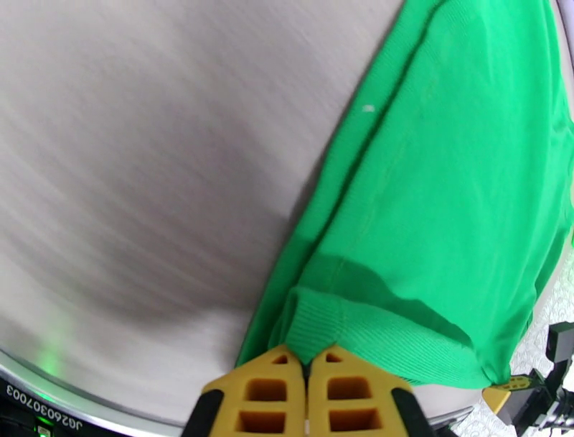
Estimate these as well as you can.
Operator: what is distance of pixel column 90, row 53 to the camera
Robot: The camera is 5.7 centimetres from pixel column 90, row 53.
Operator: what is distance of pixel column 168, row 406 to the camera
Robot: The camera is 10.5 centimetres from pixel column 168, row 406.
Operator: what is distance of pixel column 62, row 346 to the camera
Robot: The camera is 7.5 centimetres from pixel column 62, row 346.
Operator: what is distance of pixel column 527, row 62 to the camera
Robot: The camera is 14.2 centimetres from pixel column 527, row 62.
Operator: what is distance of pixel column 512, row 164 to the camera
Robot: The camera is 16.3 centimetres from pixel column 512, row 164.
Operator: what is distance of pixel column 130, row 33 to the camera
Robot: The camera is 6.0 centimetres from pixel column 130, row 33.
